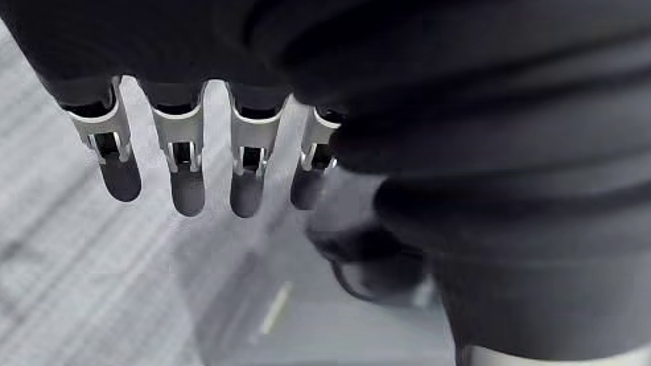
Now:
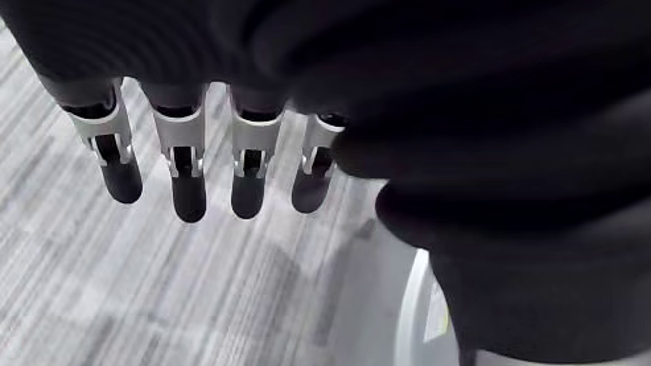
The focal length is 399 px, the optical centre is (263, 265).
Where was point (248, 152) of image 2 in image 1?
on the gripper
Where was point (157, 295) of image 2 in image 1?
hidden
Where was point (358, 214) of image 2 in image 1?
hidden
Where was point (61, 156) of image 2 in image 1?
out of view
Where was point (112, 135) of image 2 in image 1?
on the gripper
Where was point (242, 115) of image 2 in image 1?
on the gripper
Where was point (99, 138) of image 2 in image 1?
on the gripper
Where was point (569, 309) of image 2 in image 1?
on the gripper
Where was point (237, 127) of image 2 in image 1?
on the gripper
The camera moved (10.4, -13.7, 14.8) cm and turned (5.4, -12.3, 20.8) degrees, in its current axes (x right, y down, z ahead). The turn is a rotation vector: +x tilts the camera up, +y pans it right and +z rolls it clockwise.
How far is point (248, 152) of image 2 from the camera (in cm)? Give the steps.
Match in image 1: it moves with the camera, so can't triangulate
Depth by eye ≈ 15.5 cm
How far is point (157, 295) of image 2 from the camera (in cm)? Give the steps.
Match in image 1: hidden, so can't triangulate
Depth by eye ≈ 57.7 cm
